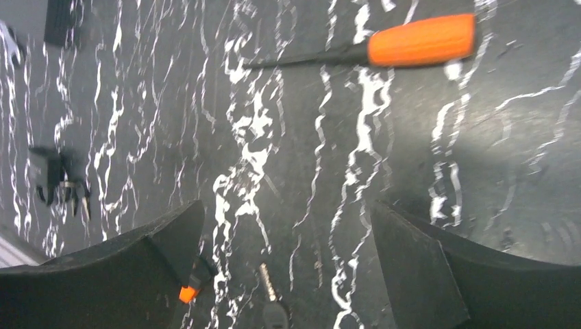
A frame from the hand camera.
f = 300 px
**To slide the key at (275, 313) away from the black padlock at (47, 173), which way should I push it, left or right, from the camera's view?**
right

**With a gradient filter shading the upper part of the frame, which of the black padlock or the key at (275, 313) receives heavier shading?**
the black padlock

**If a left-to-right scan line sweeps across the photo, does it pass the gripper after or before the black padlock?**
after

